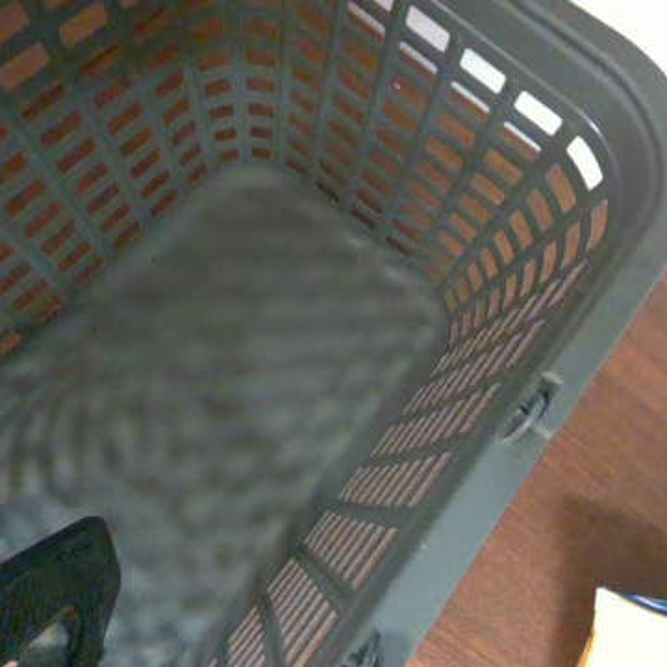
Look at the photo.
The left/right gap between the gripper fingers and the grey basket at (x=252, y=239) measures 13.0 centimetres to the left.
The along-axis distance from the fingertips to the grey basket works out to 38.8 centimetres.
